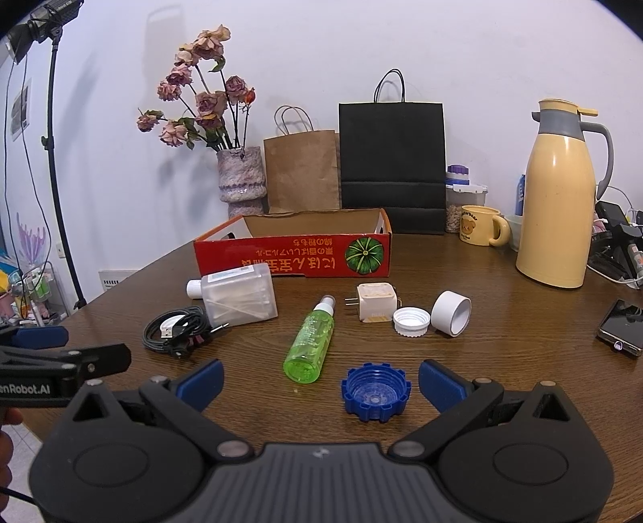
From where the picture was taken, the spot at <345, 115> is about 24.7 in away.
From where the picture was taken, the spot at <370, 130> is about 24.7 in away.
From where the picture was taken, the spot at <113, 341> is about 12.9 in away.
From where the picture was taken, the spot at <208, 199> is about 35.5 in away.
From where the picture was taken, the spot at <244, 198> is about 29.6 in away.
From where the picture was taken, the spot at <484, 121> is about 24.9 in away.
